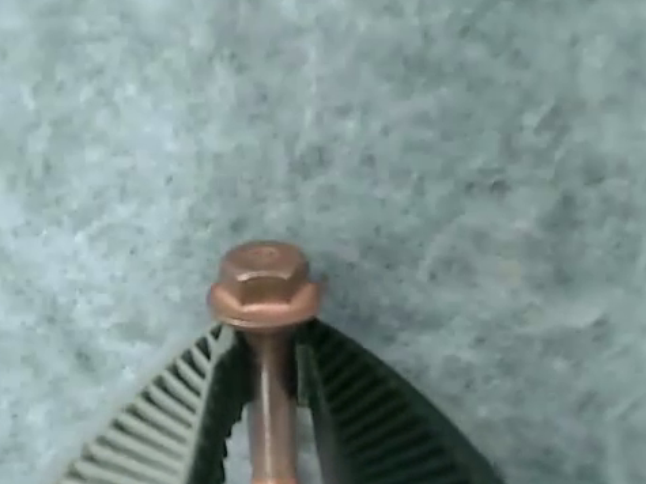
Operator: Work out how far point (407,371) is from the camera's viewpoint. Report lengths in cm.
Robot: Approximately 13.2 centimeters.
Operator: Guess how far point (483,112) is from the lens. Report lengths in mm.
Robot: Approximately 128 millimeters.
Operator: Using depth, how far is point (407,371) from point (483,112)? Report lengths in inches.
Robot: Approximately 2.2 inches.
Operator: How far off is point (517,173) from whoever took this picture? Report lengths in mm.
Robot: Approximately 129 millimeters.
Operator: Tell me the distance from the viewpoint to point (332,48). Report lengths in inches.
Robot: Approximately 4.8 inches.
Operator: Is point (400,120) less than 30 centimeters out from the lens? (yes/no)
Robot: Yes.
